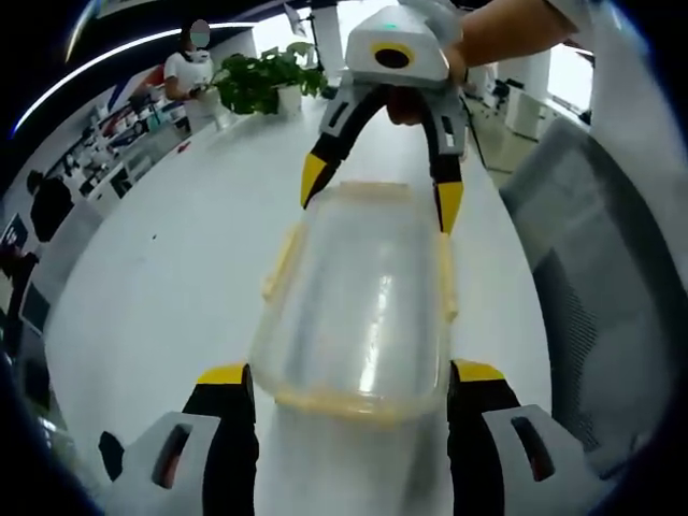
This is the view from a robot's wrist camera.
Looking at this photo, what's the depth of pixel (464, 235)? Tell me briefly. 24.7 cm or so.
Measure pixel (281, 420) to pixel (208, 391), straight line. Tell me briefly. Best guess: 10.6 cm.
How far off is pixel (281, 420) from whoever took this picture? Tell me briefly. Close to 14.4 cm.
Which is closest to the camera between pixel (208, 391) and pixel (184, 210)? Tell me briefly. Pixel (208, 391), it seems.
